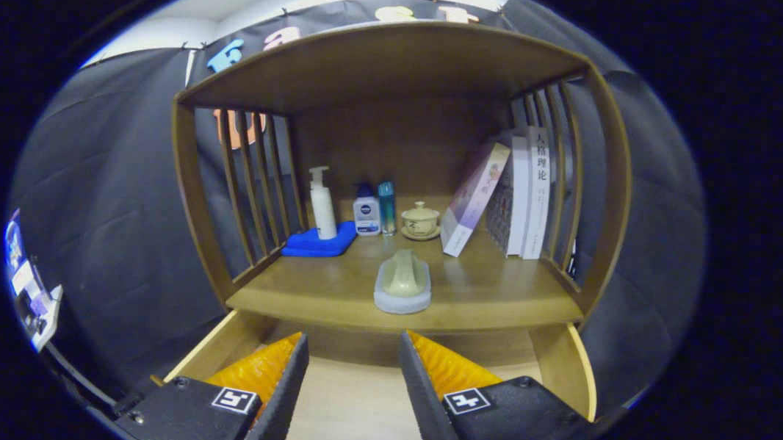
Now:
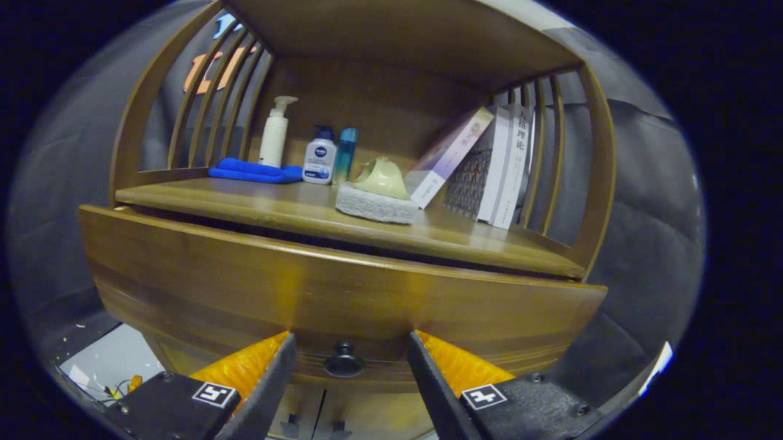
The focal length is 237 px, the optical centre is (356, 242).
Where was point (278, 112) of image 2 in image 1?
[317, 183]
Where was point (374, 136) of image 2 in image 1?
[408, 181]
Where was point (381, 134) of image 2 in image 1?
[414, 175]
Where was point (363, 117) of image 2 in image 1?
[393, 159]
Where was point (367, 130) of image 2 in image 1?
[400, 175]
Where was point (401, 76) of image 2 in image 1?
[414, 105]
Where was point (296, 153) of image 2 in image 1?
[346, 211]
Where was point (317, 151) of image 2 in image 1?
[363, 209]
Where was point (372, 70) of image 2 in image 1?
[382, 106]
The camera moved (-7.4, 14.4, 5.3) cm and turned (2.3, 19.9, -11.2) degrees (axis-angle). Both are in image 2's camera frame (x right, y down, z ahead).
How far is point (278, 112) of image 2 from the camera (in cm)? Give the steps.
Match in image 1: (317, 183)
Lens distortion: too large to triangulate
Depth by eye ~ 40.4 cm
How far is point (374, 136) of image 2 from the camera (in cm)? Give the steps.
Match in image 1: (408, 181)
Lens distortion: too large to triangulate
Depth by eye ~ 49.2 cm
